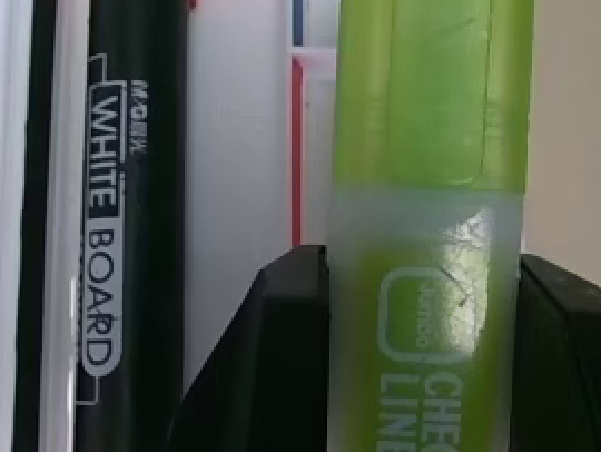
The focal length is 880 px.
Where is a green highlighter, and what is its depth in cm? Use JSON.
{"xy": [435, 1], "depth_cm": 10.7}
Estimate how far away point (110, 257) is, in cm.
15.0
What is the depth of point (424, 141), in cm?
10.7
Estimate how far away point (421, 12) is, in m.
0.11
